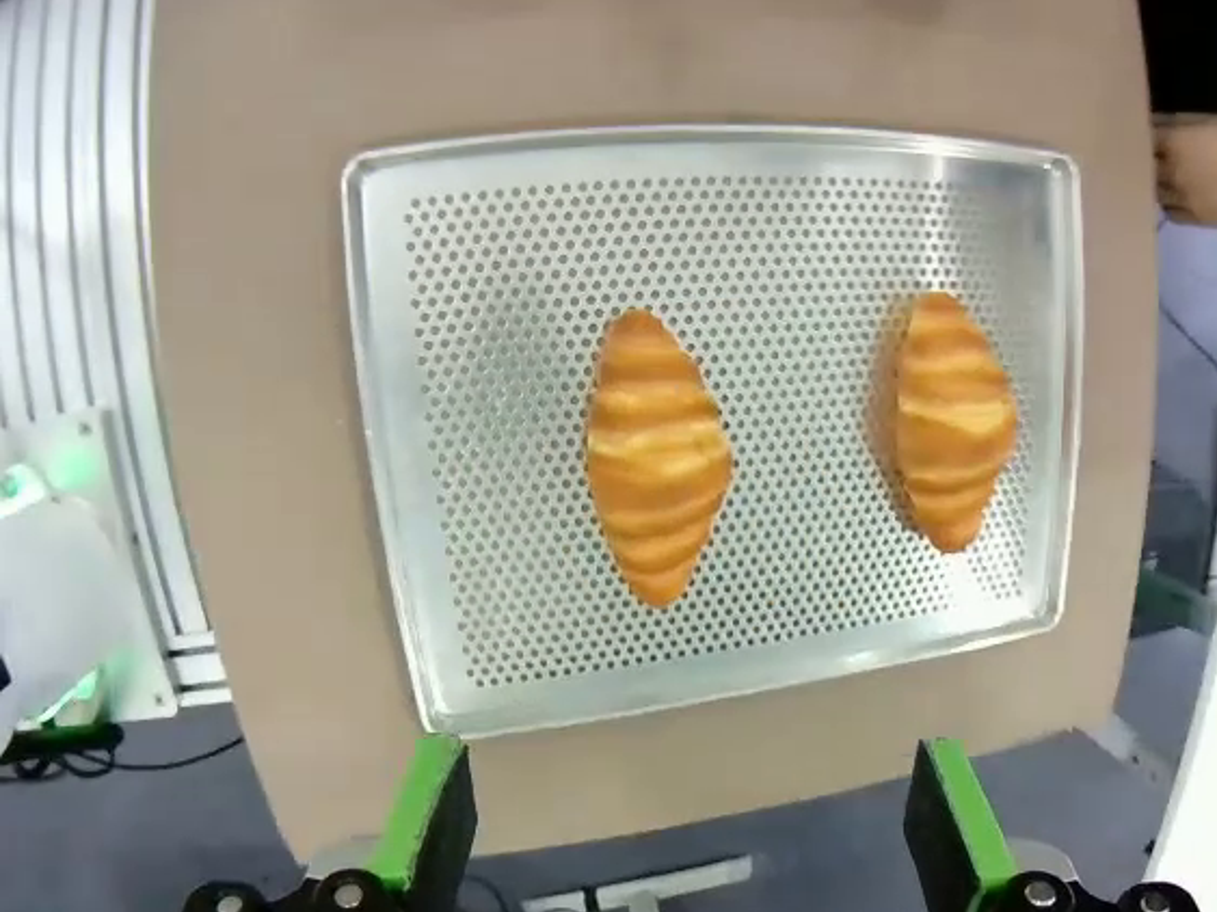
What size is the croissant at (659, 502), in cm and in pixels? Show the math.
Real size ≈ 14.3 cm
Opposite edges: (659, 318), (659, 606)
Apparent size = 606 - 318 = 288 px
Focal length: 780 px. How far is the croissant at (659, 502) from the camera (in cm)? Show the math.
Depth = focal length × real size / apparent size = 780 × 14.3 / 288 = 38.7 cm
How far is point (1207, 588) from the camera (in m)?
1.691
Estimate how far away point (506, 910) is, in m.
1.542
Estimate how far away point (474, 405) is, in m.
0.372
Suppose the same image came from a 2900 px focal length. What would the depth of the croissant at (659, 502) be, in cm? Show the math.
Depth = focal length × real size / apparent size = 2900 × 14.3 / 288 = 144.0 cm
